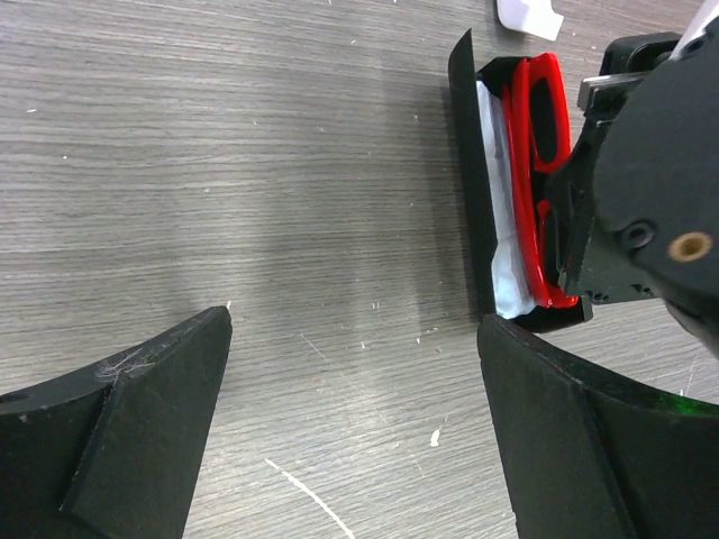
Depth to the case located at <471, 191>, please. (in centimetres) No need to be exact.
25 centimetres
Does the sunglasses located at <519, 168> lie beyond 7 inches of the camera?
Yes
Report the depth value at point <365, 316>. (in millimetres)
236 millimetres
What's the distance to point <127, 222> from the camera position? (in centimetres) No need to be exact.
19 centimetres
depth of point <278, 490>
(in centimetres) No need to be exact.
21 centimetres
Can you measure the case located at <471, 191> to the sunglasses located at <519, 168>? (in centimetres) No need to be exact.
3 centimetres
